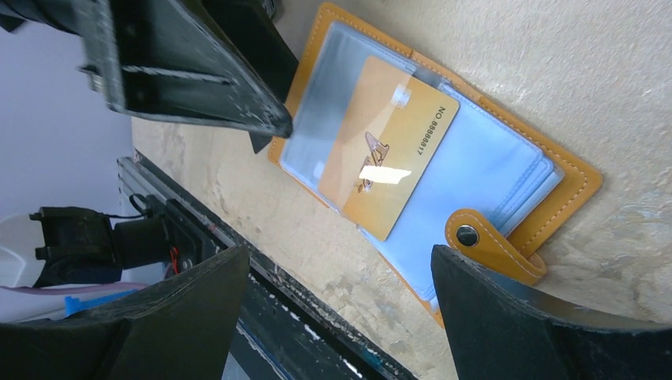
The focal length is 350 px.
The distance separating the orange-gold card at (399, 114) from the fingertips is 75 millimetres.
